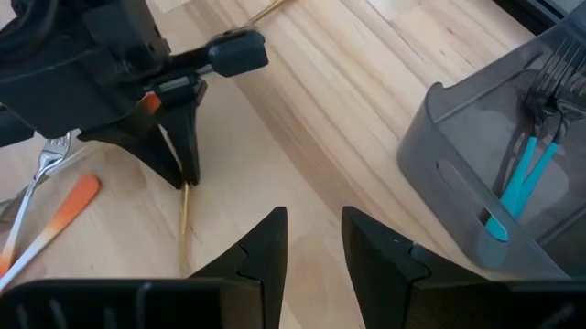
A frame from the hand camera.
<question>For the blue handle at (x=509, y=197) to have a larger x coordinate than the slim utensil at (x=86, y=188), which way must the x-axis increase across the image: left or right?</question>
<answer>right</answer>
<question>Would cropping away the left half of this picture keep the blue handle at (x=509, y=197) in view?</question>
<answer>yes</answer>
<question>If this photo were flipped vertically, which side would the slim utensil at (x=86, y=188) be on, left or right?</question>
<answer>left</answer>
